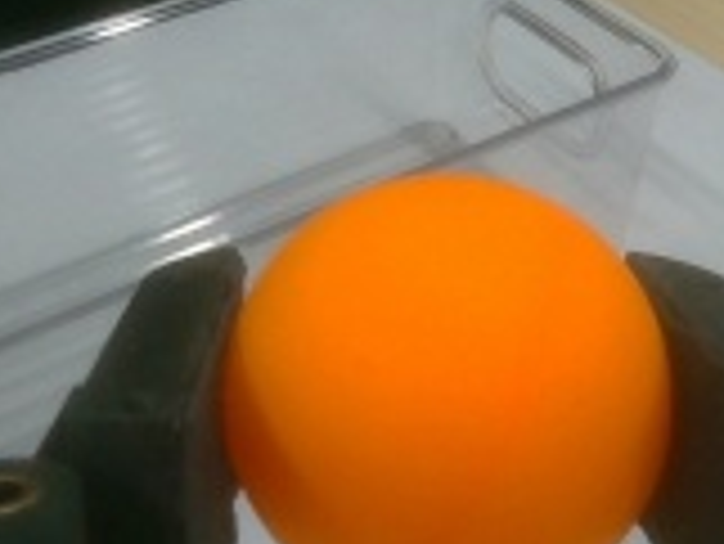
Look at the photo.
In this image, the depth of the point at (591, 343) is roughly 77 mm.
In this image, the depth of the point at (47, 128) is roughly 263 mm.
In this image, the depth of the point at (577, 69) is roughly 271 mm.
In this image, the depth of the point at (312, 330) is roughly 76 mm.
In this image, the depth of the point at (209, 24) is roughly 270 mm.
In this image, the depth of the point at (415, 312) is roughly 76 mm.
